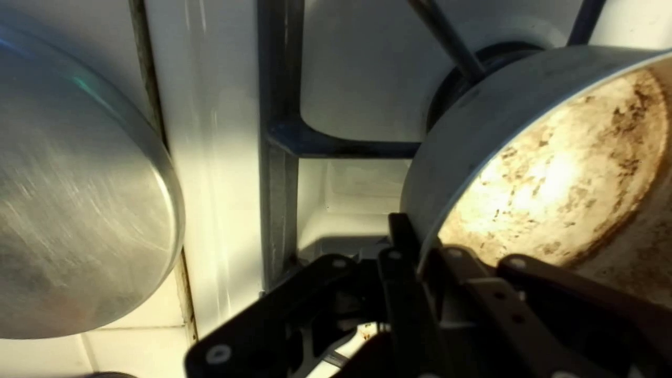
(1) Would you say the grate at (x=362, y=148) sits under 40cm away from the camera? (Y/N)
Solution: Y
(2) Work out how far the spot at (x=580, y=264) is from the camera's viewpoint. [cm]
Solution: Roughly 22.5cm
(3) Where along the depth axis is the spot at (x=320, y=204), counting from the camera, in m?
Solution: Roughly 0.240m
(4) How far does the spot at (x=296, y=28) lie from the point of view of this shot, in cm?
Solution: Roughly 17.0cm
